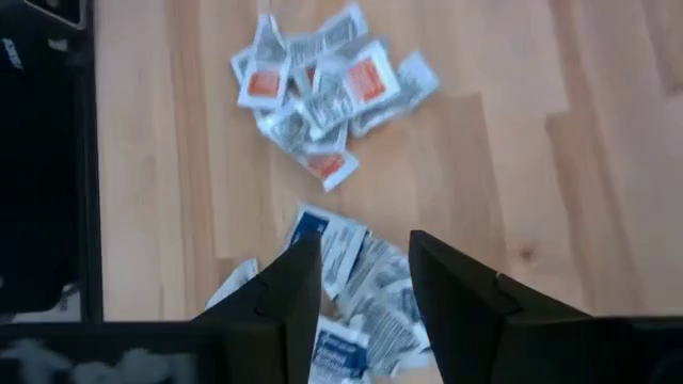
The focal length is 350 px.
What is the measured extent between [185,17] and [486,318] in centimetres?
27.8

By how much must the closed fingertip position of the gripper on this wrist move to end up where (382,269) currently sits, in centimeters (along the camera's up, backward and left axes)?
(-2.6, -8.2, -1.3)

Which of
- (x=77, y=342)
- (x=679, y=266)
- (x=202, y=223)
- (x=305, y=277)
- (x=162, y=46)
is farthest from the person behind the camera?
(x=162, y=46)

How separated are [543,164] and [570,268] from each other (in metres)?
0.06

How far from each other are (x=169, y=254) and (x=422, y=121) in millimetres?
190

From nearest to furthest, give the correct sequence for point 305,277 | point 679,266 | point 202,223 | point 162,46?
point 305,277 < point 679,266 < point 202,223 < point 162,46

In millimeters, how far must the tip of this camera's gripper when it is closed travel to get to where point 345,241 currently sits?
89

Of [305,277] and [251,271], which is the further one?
[251,271]

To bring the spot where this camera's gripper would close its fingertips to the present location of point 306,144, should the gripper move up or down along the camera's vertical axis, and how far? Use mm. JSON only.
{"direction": "up", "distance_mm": 45}

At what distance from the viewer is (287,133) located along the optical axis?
0.21 meters

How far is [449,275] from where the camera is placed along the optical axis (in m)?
0.08

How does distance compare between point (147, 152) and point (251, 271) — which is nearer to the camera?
point (251, 271)

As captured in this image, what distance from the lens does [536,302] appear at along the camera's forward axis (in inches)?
2.46

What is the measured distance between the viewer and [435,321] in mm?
87

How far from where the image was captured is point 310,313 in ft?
0.29

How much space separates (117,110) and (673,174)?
1.149 feet

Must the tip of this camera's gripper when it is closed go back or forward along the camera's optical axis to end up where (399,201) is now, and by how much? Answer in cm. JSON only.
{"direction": "forward", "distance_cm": 9.3}

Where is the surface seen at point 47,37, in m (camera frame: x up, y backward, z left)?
(0.111, -0.253, 0.216)

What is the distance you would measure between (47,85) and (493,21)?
0.33 metres

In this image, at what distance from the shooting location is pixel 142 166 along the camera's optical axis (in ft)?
0.82

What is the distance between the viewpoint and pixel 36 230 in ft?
0.92

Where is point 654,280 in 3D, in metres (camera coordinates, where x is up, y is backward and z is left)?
(-0.045, -0.168, -0.155)

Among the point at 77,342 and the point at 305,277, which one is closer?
the point at 77,342

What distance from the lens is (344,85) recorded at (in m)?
0.20

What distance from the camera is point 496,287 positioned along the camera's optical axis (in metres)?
0.07

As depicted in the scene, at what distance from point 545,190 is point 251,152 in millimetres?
176

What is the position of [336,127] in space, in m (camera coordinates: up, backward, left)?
(0.036, -0.204, 0.002)
